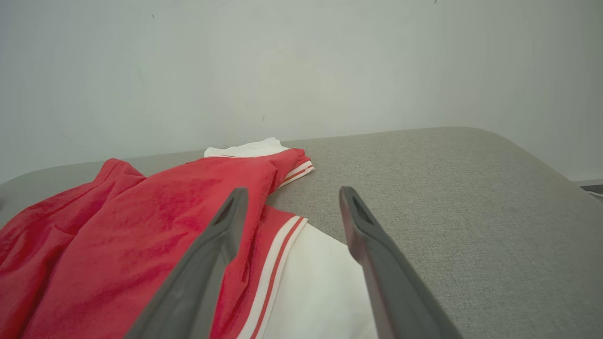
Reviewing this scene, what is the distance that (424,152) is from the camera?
0.33m

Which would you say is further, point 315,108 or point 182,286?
point 315,108

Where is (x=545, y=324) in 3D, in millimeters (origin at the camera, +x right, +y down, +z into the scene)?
(163, 105, 143)

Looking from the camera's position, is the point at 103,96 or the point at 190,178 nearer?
the point at 190,178

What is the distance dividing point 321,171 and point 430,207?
0.13m

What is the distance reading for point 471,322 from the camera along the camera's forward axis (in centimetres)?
15.1

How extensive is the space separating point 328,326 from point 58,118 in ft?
2.58

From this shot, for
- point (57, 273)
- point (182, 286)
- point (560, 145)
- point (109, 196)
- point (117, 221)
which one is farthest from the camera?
point (560, 145)

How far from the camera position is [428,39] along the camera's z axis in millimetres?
451

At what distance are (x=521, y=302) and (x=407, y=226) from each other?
9.4 cm

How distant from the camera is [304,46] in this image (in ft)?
1.53

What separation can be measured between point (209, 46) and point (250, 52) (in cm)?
8.5

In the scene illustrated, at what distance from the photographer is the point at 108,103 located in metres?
0.53

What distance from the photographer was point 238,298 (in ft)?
0.55

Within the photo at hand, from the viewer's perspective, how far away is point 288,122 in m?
0.55

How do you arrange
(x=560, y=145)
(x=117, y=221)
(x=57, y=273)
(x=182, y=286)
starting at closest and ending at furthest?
(x=182, y=286) → (x=57, y=273) → (x=117, y=221) → (x=560, y=145)

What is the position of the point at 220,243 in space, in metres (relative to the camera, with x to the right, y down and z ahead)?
(-0.027, 0.025, 0.077)

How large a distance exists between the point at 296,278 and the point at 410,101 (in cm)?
47.9

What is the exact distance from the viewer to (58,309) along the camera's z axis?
165mm

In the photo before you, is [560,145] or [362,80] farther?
[560,145]

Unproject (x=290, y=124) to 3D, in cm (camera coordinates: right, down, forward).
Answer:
(-2.7, -10.7, 55.2)

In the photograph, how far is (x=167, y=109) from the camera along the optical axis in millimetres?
538

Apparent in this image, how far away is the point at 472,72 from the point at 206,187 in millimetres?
563
